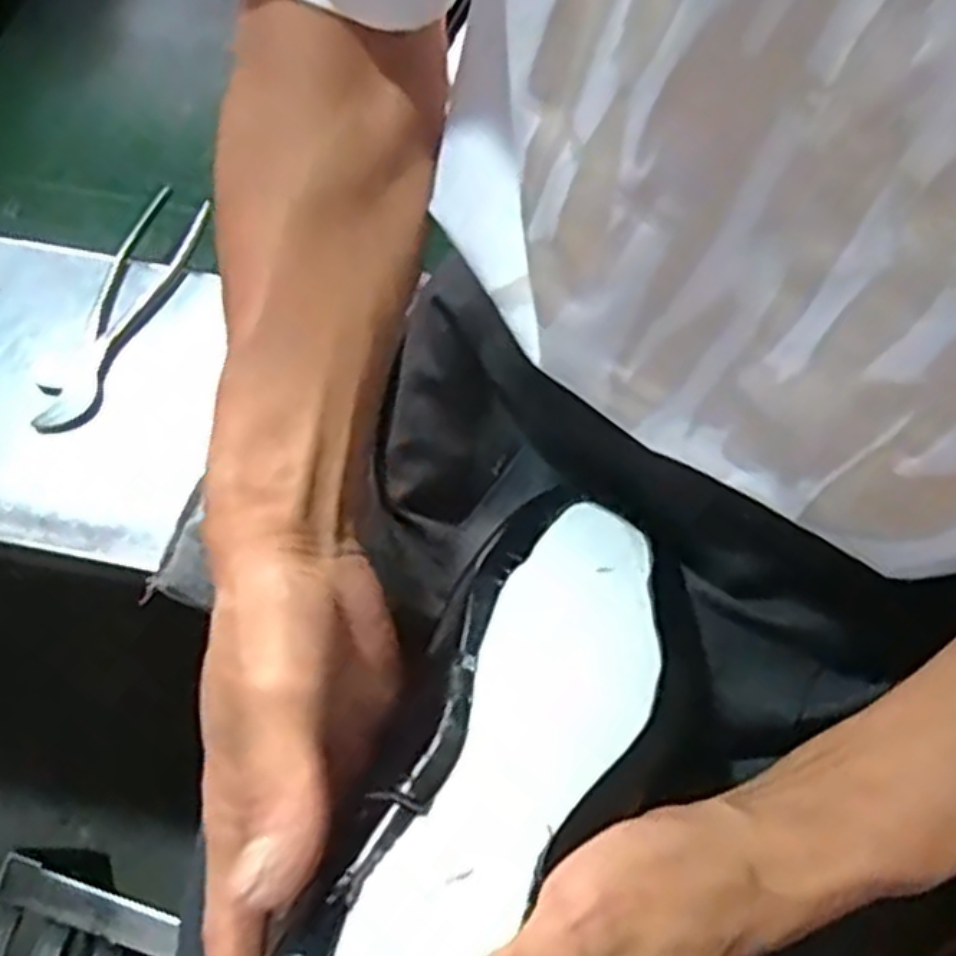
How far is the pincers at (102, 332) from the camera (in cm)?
68.1
